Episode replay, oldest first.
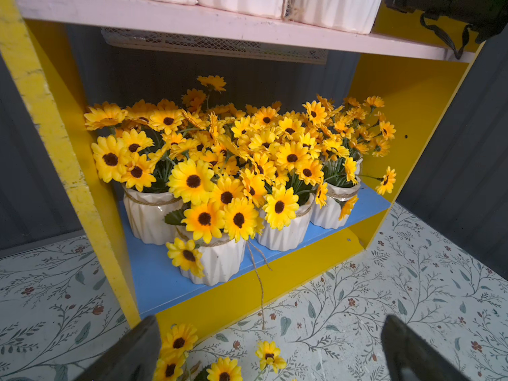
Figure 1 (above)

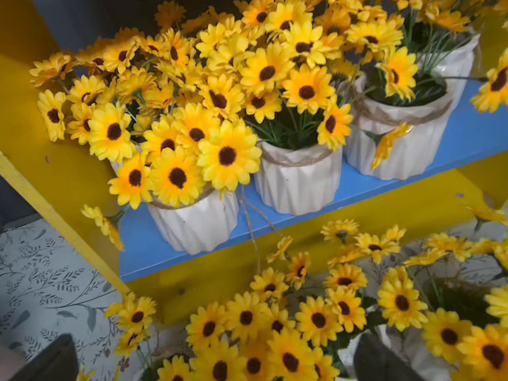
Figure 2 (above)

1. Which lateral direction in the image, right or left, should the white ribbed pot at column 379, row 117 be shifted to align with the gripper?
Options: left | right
left
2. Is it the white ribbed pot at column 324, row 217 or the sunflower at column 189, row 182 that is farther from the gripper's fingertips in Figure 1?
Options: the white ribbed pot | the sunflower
the white ribbed pot
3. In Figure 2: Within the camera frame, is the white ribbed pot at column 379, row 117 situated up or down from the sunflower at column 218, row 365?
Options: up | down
up
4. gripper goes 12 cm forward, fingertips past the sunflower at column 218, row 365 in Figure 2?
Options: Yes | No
Yes
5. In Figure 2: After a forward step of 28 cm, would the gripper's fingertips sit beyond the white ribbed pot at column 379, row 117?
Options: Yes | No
Yes
